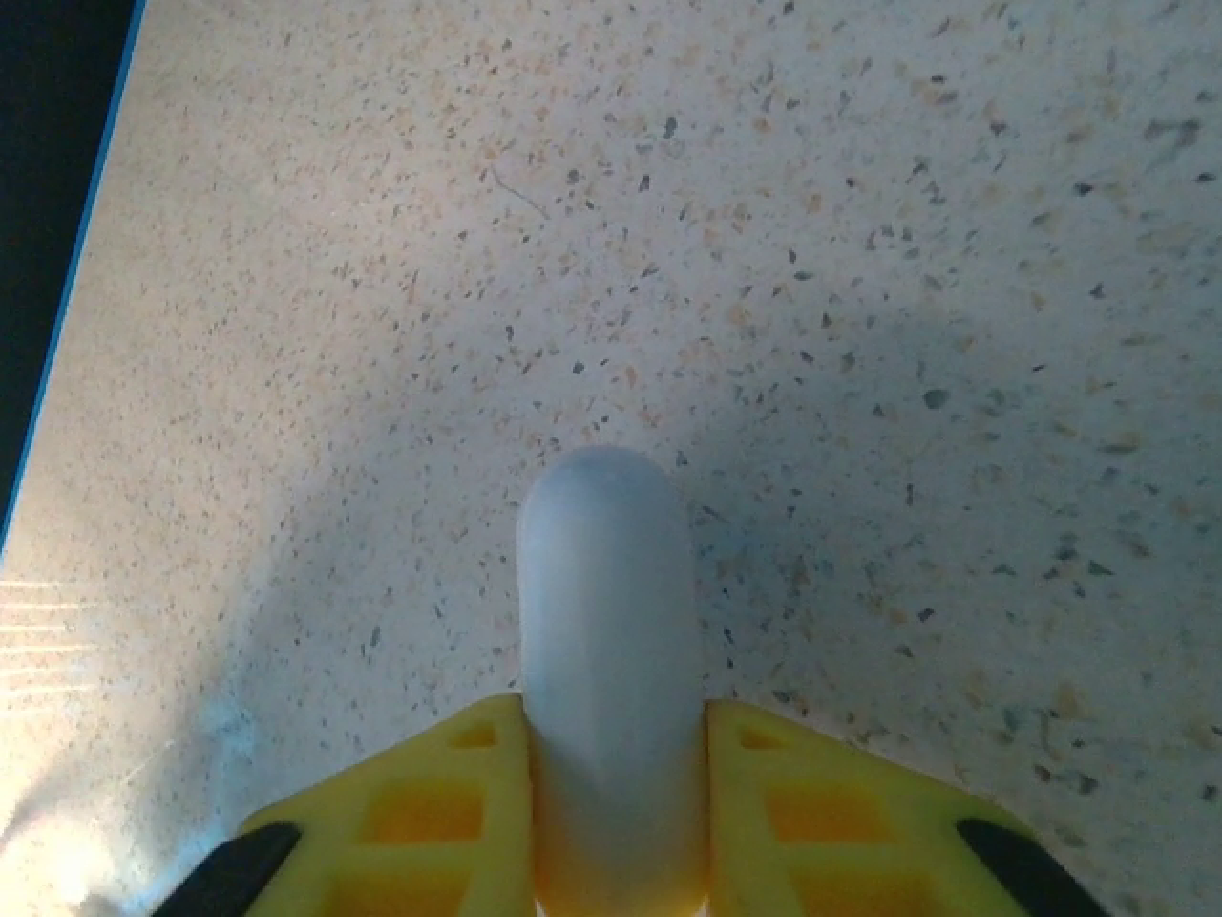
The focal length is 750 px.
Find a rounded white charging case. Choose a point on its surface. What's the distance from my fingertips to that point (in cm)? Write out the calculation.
Where the fingertips would meet: at (624, 744), depth ≈ 9.3 cm
Rounded white charging case: at (608, 574), depth ≈ 8.4 cm
Ahead = object depth - fingertip depth = 8.4 - 9.3 = -0.9 cm
Right of the fingertips ≈ -0.2 cm
Down from the fingertips ≈ -2.3 cm
Total distance = √(ahead² + right² + down²) = √((-0.9)² + (-0.2)² + (-2.3)²) = 2.5 cm
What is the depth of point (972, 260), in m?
0.11
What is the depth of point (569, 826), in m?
0.08
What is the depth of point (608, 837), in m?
0.08
